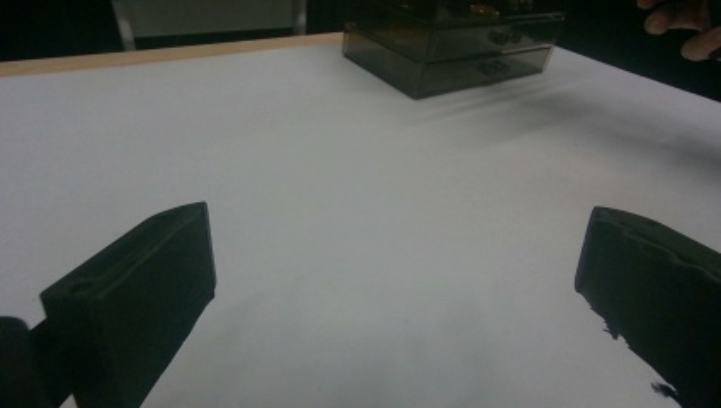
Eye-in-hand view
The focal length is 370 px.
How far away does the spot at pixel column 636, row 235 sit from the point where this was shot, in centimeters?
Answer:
7.1
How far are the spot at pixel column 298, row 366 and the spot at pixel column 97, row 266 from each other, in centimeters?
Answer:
10.8
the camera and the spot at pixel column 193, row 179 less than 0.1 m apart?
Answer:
No
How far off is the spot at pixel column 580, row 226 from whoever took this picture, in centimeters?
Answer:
24.3
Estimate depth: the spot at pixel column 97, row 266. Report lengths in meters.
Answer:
0.060
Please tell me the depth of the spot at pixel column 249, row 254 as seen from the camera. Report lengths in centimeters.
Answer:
19.3
